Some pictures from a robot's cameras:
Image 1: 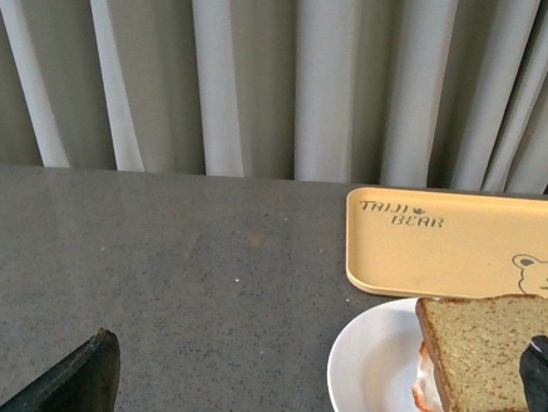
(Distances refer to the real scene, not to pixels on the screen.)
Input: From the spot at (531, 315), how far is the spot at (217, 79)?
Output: 462mm.
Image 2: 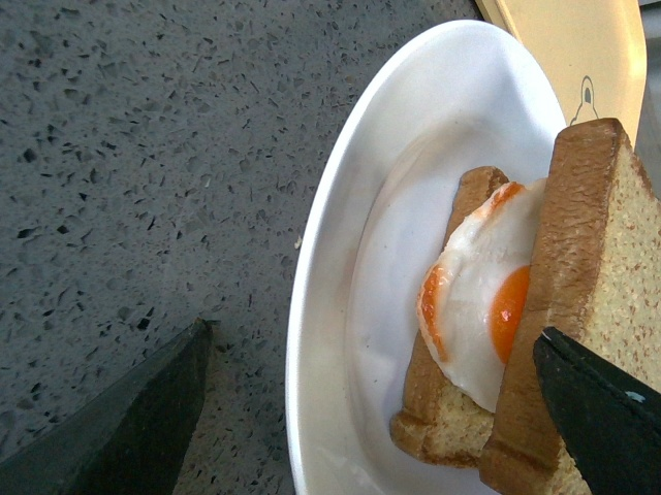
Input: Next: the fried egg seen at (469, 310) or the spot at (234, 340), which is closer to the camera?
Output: The spot at (234, 340).
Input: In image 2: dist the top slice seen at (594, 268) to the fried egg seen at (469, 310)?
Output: 39mm.
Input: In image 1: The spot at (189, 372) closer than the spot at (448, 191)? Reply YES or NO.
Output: YES.
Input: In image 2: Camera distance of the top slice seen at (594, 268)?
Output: 115mm.
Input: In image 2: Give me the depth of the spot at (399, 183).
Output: 137mm.
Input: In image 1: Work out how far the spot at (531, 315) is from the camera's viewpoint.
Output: 371mm.
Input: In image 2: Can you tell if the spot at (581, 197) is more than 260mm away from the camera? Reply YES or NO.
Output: NO.
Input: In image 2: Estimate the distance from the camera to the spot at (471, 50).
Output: 128mm.
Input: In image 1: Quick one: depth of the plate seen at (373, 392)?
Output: 378mm.
